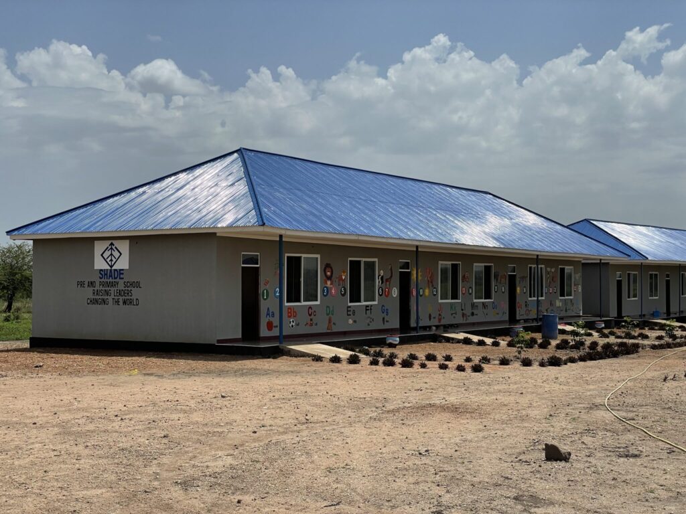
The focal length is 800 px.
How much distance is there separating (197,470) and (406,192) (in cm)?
2238

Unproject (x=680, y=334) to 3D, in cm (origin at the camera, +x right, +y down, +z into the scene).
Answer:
(1211, 280, 2855)

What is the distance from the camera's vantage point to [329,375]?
577 inches

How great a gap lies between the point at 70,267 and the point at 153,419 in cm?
1257

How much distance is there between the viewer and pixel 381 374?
48.9 feet

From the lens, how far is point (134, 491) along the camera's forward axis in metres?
6.63

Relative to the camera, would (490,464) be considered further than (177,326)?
No

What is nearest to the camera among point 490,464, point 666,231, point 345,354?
point 490,464

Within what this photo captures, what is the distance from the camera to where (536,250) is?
27.8 metres

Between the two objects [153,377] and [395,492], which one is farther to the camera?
[153,377]

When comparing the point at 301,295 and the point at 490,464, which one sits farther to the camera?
the point at 301,295

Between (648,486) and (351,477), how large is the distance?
2.54 m

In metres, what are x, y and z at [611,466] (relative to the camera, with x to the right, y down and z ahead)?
(2.50, 1.95, 7.40)

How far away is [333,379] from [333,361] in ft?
10.0

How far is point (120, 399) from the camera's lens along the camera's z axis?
37.9ft

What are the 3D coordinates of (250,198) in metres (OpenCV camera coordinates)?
(-2.28, -1.44, 19.58)

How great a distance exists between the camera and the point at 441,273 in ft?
86.9

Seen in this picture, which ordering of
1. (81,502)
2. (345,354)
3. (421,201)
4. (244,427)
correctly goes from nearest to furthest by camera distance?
(81,502)
(244,427)
(345,354)
(421,201)

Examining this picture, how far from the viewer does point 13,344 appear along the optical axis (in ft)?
78.6

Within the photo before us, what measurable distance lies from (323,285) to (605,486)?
50.3 ft

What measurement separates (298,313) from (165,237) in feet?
13.3

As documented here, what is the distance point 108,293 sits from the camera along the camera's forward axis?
67.3ft

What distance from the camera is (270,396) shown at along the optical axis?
1175 centimetres
